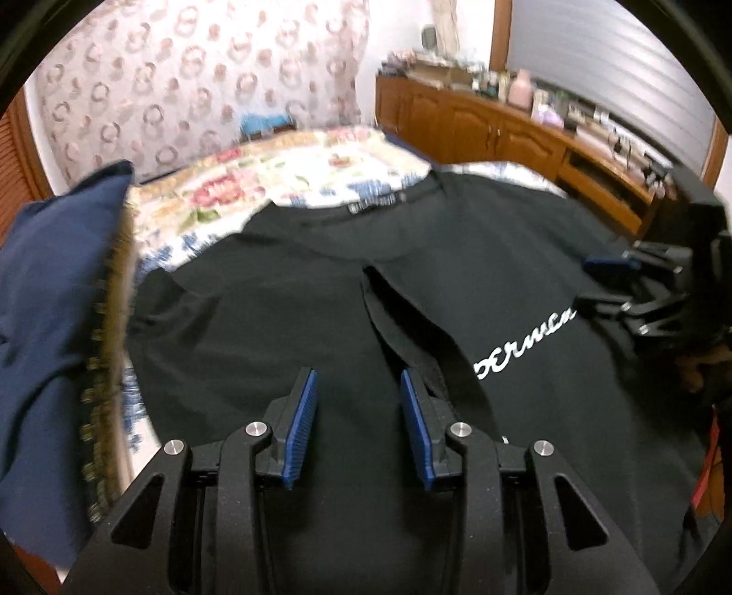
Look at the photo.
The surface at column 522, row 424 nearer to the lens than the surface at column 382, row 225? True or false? true
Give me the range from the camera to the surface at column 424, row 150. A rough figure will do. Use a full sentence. From the lens, the surface at column 424, row 150 is about 57 inches away.
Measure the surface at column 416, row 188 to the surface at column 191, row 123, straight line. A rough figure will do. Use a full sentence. The vector from the surface at column 416, row 188 to the surface at column 191, row 123 has a length of 65 inches.
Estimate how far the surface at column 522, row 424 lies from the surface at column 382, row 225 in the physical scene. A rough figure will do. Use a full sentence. The actual distance between the surface at column 382, row 225 and the surface at column 522, row 424 is close to 6 inches.
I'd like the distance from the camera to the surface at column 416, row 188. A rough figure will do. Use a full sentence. Measured from the camera, the surface at column 416, row 188 is 9 inches away.
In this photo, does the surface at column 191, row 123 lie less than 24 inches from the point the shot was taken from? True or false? false
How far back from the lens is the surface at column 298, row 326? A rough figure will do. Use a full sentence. The distance from the camera to the surface at column 298, row 326 comes out to 6 inches.
